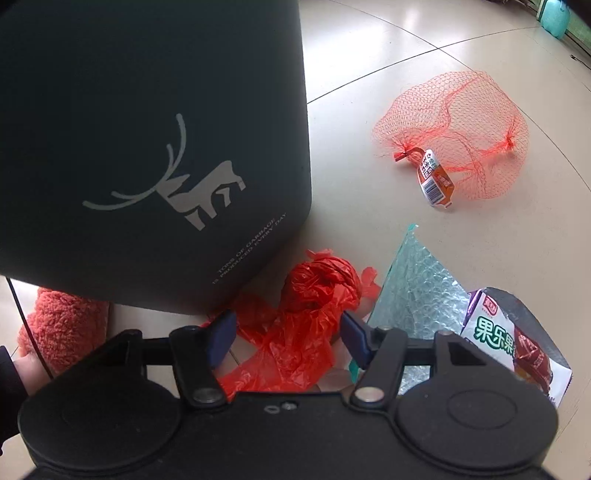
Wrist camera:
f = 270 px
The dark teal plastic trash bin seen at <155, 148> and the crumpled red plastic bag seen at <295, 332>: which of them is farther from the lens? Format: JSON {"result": "crumpled red plastic bag"}
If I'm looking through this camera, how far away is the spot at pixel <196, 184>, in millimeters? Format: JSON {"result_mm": 116}
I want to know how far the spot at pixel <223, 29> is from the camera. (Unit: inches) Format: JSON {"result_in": 2.7}
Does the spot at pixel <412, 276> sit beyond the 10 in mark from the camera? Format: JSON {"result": false}
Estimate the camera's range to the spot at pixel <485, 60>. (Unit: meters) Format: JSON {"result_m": 0.355}
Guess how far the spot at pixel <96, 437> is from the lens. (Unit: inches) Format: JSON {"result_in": 1.4}
